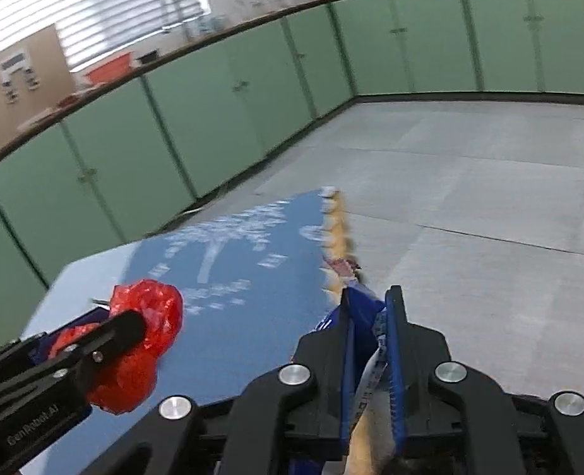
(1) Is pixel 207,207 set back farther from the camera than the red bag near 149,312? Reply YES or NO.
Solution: YES
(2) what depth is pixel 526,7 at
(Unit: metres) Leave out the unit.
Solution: 1.39
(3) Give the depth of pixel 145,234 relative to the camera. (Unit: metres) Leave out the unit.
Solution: 1.80
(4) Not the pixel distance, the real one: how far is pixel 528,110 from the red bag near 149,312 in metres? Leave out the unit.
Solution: 2.04
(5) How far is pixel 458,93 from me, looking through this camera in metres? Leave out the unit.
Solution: 2.02
